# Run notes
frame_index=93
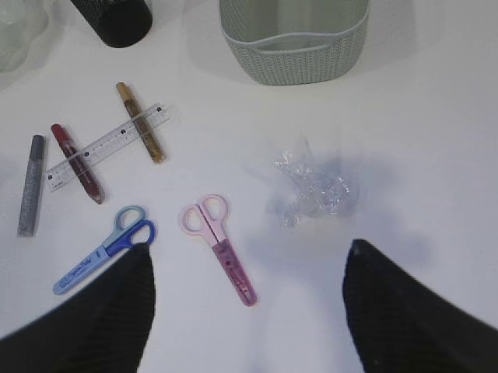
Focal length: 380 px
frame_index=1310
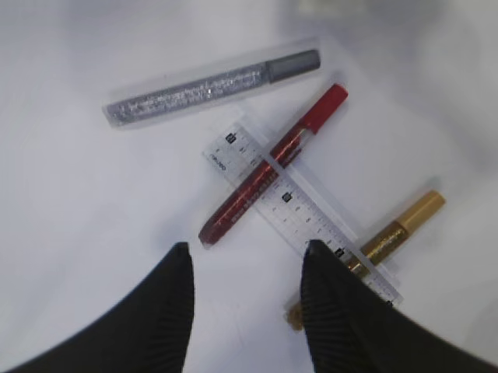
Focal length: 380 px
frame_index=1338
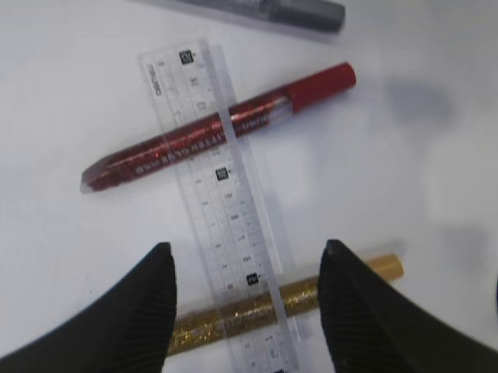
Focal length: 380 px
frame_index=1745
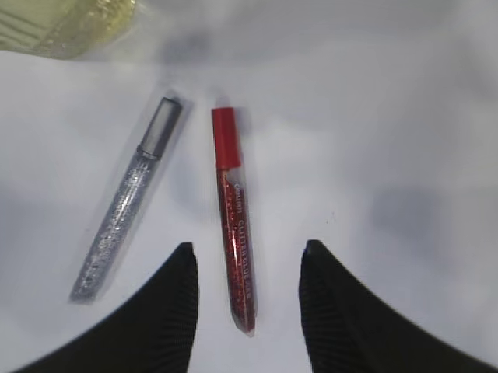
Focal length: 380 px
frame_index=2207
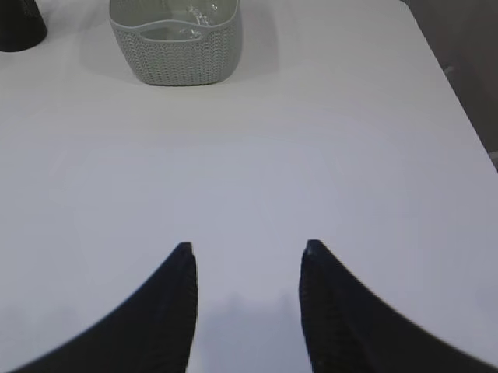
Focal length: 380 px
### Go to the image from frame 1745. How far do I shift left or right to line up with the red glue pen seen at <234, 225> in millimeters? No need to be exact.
left: 5 millimeters

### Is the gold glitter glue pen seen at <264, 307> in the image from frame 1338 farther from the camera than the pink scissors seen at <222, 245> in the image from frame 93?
nope

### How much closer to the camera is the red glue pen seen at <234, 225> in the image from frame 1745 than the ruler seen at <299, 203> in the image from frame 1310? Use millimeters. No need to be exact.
43 millimeters

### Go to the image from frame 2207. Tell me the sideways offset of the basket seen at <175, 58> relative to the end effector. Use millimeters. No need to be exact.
left: 77 millimeters

